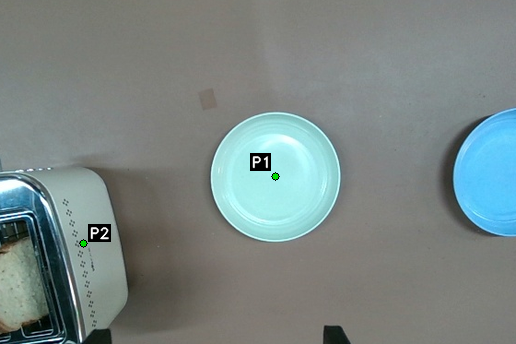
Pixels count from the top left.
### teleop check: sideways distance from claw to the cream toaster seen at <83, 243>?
193 millimetres left

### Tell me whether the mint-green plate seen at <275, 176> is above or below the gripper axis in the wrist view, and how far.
64 millimetres up

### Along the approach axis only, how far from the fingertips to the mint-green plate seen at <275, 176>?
~407 millimetres

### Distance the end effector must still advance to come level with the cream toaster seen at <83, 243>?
~288 millimetres

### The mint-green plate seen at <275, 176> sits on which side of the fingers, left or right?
right

